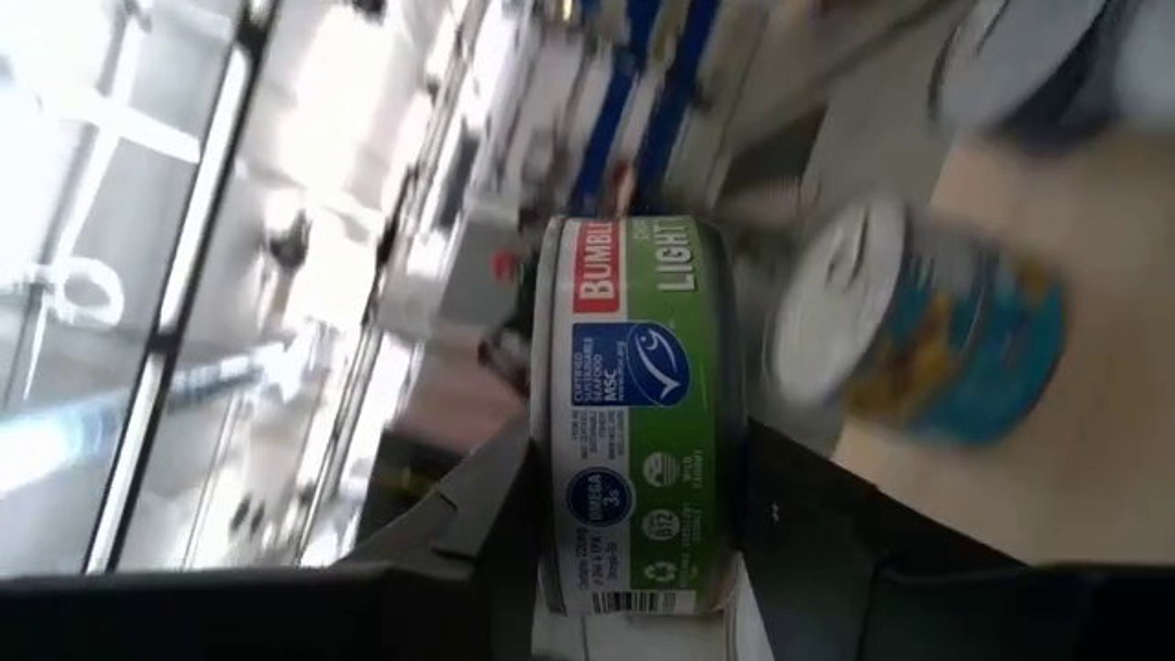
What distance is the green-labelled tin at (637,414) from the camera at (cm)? Looks like 8.9 centimeters.
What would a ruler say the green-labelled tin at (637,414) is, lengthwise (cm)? It's 6.9 centimeters long.
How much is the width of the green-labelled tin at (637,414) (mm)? 31 millimeters
